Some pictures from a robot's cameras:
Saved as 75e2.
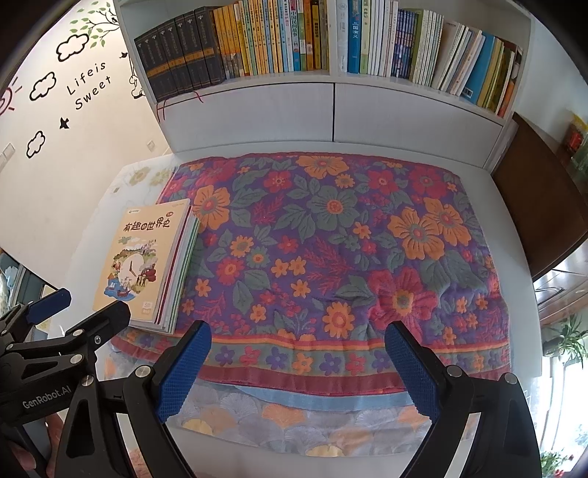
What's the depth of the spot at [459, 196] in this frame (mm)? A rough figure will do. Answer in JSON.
{"result_mm": 410}
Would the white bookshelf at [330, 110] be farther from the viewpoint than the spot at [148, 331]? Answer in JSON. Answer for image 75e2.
{"result": true}
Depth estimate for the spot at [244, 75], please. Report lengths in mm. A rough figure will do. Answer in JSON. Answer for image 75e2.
{"result_mm": 425}
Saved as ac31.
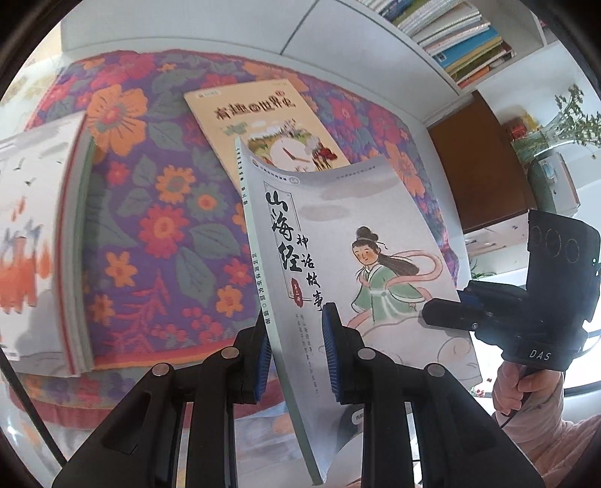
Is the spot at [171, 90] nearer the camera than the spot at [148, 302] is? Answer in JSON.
{"result": false}
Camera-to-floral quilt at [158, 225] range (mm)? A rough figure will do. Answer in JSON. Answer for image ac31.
{"result_mm": 180}
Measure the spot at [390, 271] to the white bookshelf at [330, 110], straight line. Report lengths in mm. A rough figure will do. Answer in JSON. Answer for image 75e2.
{"result_mm": 408}
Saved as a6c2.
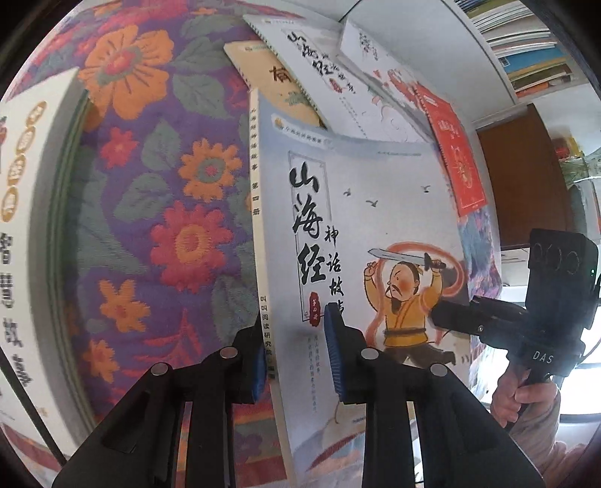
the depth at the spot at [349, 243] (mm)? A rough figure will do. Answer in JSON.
{"result_mm": 145}
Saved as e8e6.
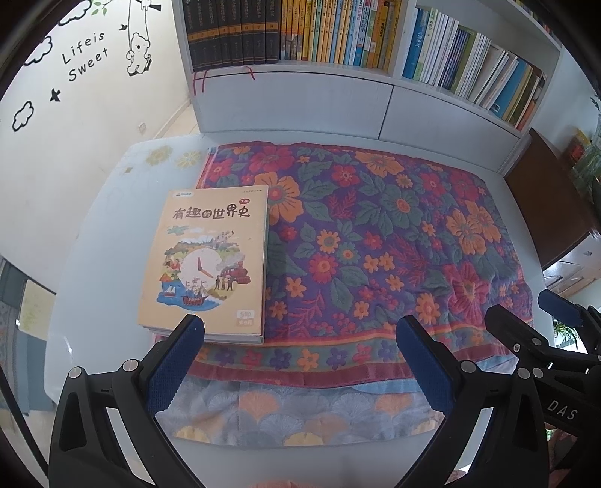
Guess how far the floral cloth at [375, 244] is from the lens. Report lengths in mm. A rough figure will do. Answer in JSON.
{"result_mm": 377}
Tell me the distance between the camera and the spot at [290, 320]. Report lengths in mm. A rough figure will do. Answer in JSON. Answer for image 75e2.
{"result_mm": 316}
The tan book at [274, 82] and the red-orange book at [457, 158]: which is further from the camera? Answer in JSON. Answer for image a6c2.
{"result": "red-orange book"}
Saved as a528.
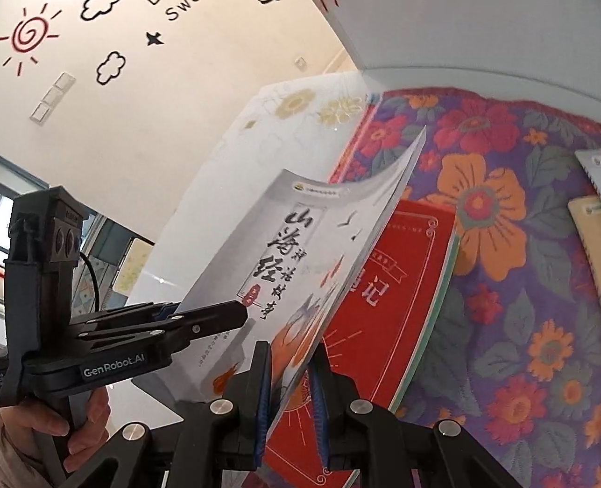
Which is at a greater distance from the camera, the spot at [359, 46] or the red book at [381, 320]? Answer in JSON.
{"result": "spot at [359, 46]"}
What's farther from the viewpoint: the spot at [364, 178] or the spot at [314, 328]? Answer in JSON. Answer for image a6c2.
{"result": "spot at [364, 178]"}
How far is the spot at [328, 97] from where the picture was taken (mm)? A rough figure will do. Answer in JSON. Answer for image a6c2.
{"result_mm": 166}
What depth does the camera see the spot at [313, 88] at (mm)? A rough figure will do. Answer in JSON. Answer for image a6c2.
{"result_mm": 160}
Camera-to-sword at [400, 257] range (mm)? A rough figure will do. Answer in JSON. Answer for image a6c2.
{"result_mm": 155}
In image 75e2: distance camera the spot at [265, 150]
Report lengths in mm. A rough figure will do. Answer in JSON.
{"result_mm": 536}
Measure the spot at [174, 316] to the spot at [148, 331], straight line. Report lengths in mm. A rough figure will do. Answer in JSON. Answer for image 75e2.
{"result_mm": 62}
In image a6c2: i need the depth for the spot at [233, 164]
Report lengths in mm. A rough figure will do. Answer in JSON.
{"result_mm": 133}
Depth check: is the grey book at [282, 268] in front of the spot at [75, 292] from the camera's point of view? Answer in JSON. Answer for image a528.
{"result": true}
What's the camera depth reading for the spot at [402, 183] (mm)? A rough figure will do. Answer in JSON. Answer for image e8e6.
{"result_mm": 456}
